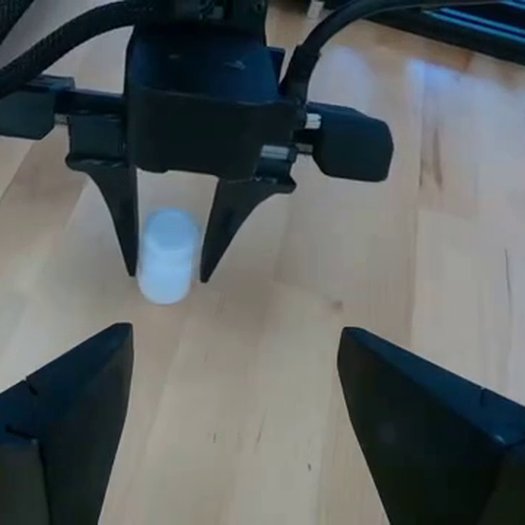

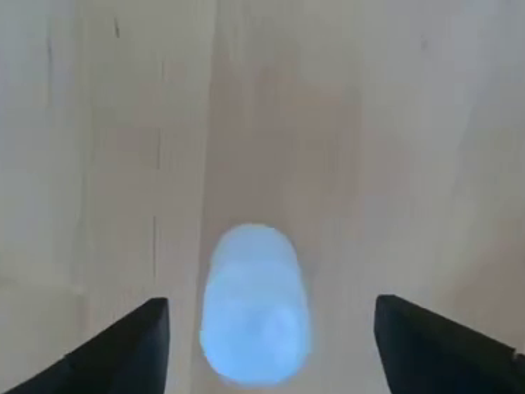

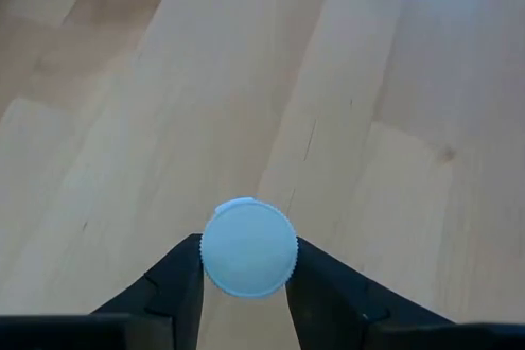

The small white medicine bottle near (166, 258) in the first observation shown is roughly 3.2 centimeters across.
